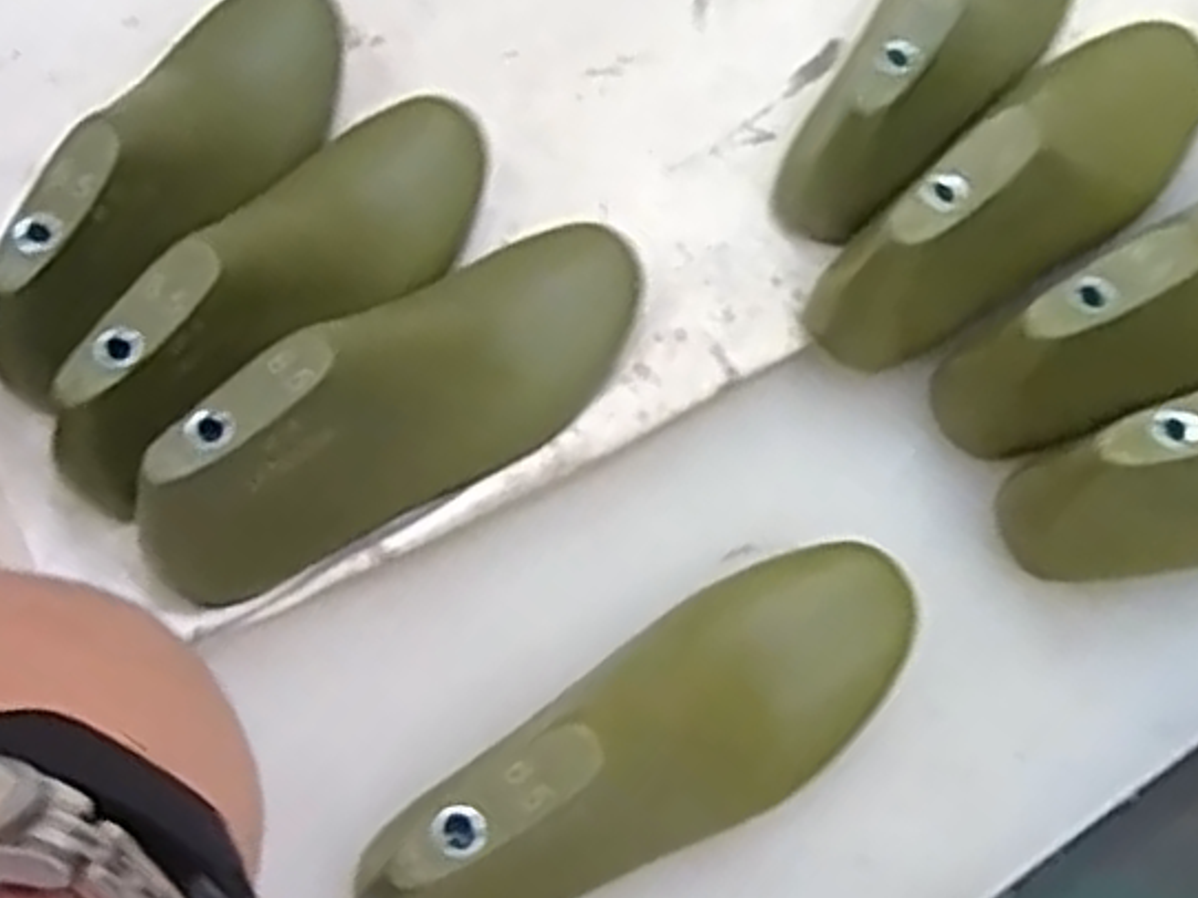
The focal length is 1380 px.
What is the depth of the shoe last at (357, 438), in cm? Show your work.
Endpoints: (140, 536), (640, 274)
True span ~ 21.9 cm
Apparent span = sqrt((640 - 140)**2 + (536 - 274)**2) = 564 px
Depth = focal length * true span / apparent span = 1380 * 21.9 / 564 = 53.6 cm
